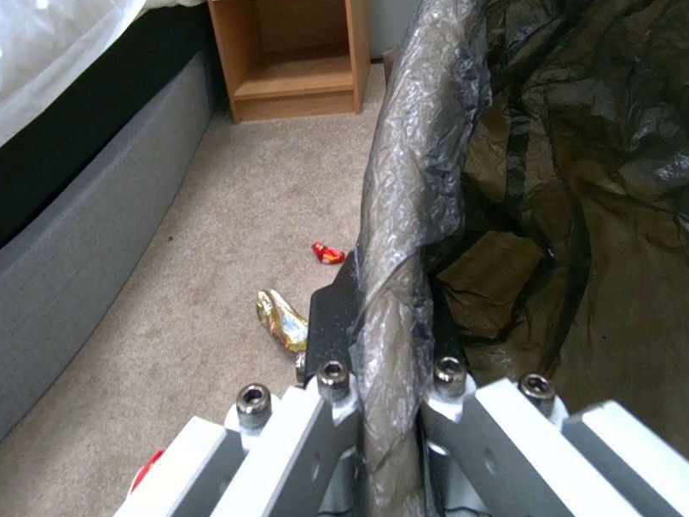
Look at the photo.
### Work out how far the spot at pixel (31, 444) is from the camera's viewpoint. Roughly is fine.
It's roughly 0.54 m from the lens.

### Camera distance of the spot at pixel (369, 37)? Roughly is fine.
That's 1.22 m.

### Determine whether the spot at pixel (38, 8) or the spot at pixel (120, 194) is closer to the camera.
The spot at pixel (38, 8), it seems.

### the depth at the spot at pixel (46, 101)? Roughly is fine.
Maybe 0.57 m.

### How far does the spot at pixel (534, 72) lie from the point of view of this shot? Roughly is fine.
0.15 m or so.

### How much distance separates the camera from the spot at pixel (64, 138)? Roughly is fine.
0.62 m or so.

### How much distance lies between the spot at pixel (46, 101) and the spot at pixel (120, 194), point to point? Roughly is fine.
It comes to 0.15 m.

